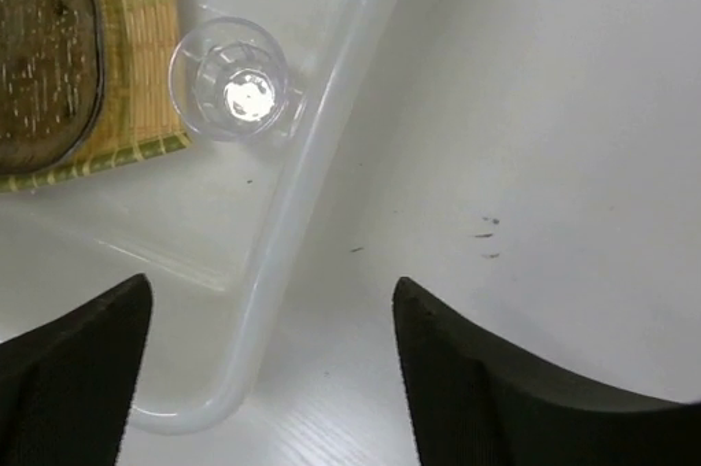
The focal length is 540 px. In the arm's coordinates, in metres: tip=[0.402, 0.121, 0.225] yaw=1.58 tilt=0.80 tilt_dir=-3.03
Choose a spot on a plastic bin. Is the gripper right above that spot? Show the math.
Plastic bin: at (207, 218)
Going straight down, the gripper lands at: (318, 224)
Offset right in the image ~ -0.075 m
Offset up in the image ~ 0.003 m
Image right, in the arm's axes = (cos(yaw), sin(yaw)) = (cos(1.58), sin(1.58)) = (-0.009, 1.000)
Image up, in the arm's axes = (-sin(yaw), cos(yaw)) = (-1.000, -0.009)
Move = offset right * image right + offset up * image up = -0.075 * (-0.009, 1.000) + 0.003 * (-1.000, -0.009) = (-0.002, -0.075) m
Goal = tip + move = (0.402, 0.121) + (-0.002, -0.075) = (0.400, 0.046) m
Distance to move = sqrt((-0.002)**2 + (-0.075)**2) = 0.075 m
Lined up (within 0.02 m)? 0.075 >= 0.02, so no
